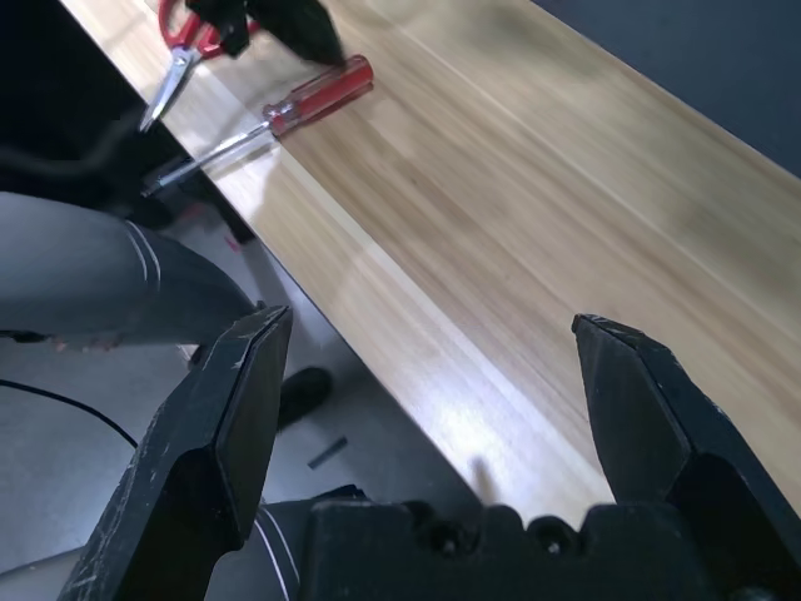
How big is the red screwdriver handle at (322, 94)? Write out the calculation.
True size: about 8.5 cm
Endpoints: (271, 124), (371, 67)
Size in the image = sqrt((371 - 271)^2 + (124 - 67)^2) = 115 px
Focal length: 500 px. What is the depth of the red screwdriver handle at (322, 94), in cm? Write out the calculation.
Distance from the camera = focal length * true size / size in the image = 500 * 8.5 / 115 = 37.0 cm
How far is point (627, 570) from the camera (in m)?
0.055
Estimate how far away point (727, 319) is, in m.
0.280
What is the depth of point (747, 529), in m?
0.071
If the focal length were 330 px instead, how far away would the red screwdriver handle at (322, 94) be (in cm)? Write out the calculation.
Distance from the camera = focal length * true size / size in the image = 330 * 8.5 / 115 = 24.4 cm
